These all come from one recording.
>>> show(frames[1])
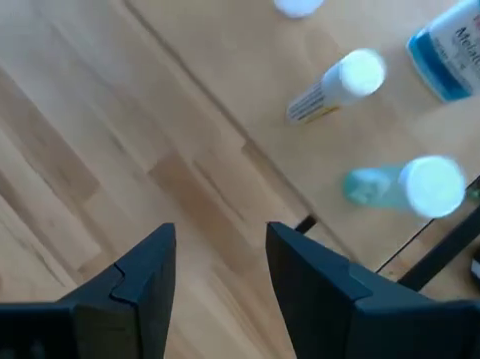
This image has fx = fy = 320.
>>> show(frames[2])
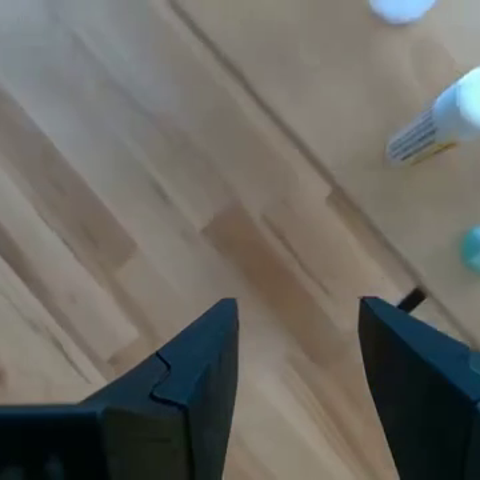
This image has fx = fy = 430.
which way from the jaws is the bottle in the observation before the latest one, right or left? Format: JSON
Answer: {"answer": "right"}
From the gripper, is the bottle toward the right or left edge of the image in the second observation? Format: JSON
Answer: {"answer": "right"}
